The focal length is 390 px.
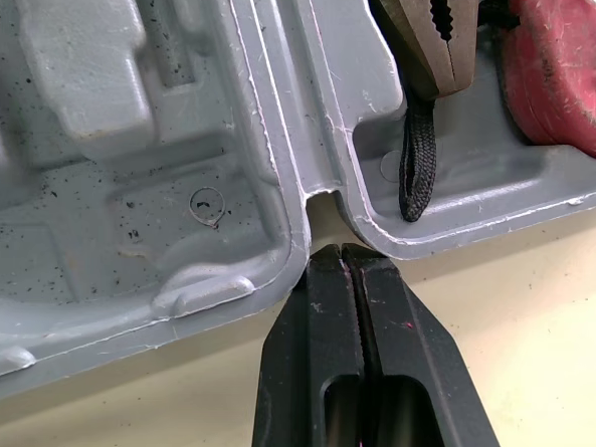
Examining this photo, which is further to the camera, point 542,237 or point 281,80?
point 542,237

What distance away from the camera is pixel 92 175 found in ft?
0.29

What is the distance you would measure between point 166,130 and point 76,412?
0.07m

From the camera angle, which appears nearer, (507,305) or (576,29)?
(576,29)

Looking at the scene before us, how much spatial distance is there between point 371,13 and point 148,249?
0.07 meters

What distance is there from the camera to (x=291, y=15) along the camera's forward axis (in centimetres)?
8.0

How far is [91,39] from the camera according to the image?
7.6 cm

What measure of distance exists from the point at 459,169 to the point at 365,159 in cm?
2.6

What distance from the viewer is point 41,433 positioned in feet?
0.31

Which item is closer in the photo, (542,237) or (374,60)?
(374,60)

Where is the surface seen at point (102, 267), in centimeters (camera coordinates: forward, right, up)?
(9.0, -4.4, -1.0)

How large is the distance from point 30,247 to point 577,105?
0.13m

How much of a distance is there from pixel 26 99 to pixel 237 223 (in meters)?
0.05

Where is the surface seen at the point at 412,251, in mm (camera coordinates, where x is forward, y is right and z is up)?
(84, 24, -6)

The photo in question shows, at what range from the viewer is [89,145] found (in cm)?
8.0

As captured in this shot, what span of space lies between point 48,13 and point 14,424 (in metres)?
0.09

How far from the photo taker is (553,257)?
114mm

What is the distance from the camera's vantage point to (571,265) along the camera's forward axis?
0.379 feet

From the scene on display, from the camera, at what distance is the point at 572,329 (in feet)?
0.38

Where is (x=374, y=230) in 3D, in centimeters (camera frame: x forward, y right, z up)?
(8.2, 1.6, -0.2)

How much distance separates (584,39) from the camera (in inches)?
3.47
